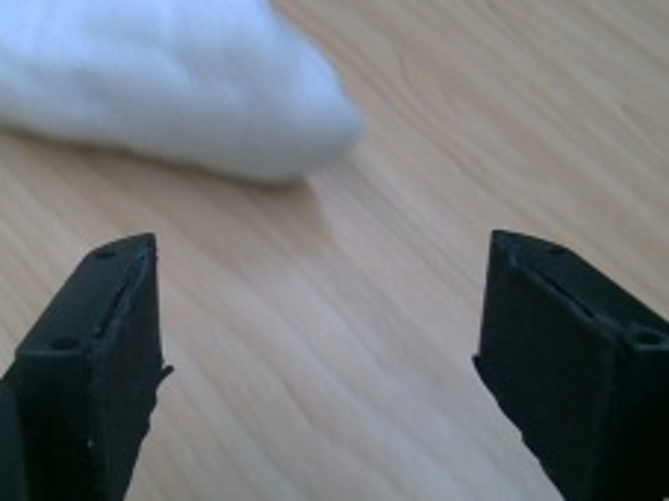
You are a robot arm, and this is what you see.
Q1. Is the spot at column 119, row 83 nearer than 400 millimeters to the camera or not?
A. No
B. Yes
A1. B

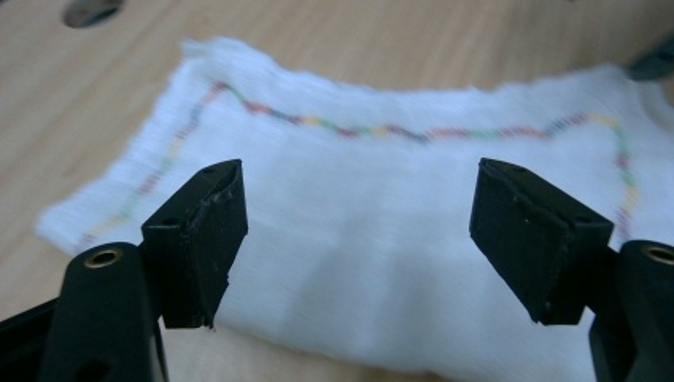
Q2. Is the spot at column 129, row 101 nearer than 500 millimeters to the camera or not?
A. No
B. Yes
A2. B

